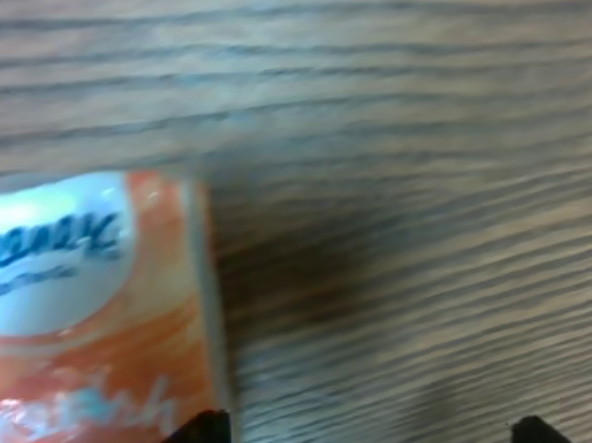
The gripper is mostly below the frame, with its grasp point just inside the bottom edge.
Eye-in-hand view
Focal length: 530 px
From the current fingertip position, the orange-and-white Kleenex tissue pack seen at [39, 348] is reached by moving 5.5 cm left, 2.0 cm up and 0.0 cm back.
